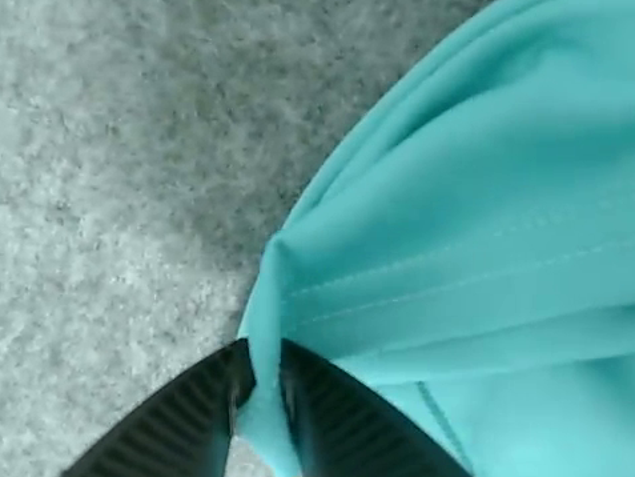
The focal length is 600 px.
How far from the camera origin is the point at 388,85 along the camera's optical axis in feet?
0.390

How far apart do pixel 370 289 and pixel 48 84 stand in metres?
0.079

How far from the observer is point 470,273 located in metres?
0.120

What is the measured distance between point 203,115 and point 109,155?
0.022 meters

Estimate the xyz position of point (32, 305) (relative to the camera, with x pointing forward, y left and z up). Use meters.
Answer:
(0.140, 0.067, -0.016)

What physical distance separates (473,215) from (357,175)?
0.023 metres

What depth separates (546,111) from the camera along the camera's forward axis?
10.5 centimetres

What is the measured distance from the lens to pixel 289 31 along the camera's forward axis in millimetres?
118

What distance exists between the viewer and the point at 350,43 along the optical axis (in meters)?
0.118

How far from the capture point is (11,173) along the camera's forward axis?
0.130 meters

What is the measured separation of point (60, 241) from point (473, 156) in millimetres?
91

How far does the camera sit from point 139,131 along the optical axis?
0.412ft

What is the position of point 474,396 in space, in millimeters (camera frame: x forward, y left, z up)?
(128, -33, -34)

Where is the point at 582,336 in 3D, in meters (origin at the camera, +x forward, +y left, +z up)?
(0.120, -0.052, -0.019)

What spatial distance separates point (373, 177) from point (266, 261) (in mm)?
29

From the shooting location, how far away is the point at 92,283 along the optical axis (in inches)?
5.41

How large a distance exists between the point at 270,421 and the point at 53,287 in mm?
60

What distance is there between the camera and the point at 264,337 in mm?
124
